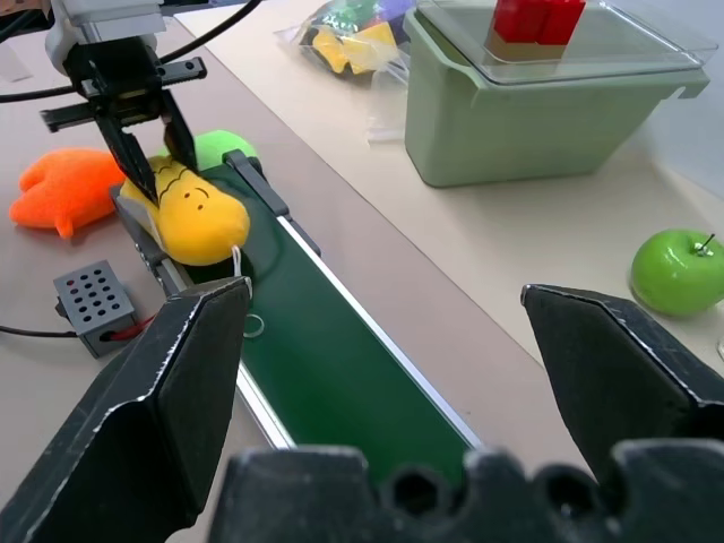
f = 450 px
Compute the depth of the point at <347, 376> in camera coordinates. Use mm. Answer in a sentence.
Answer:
The camera sees the point at <347, 376> at a depth of 260 mm.
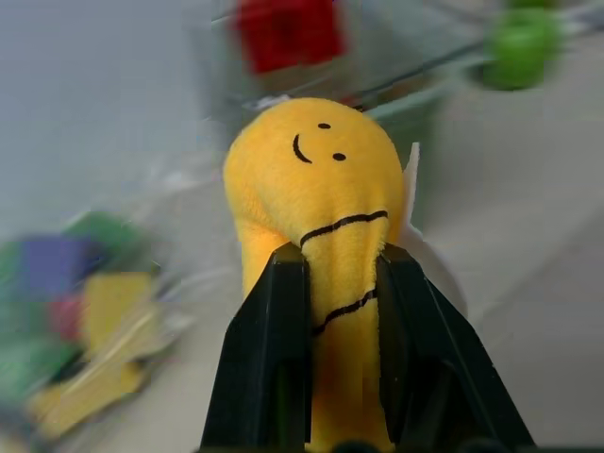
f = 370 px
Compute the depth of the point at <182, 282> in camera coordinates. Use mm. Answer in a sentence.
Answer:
The camera sees the point at <182, 282> at a depth of 333 mm.
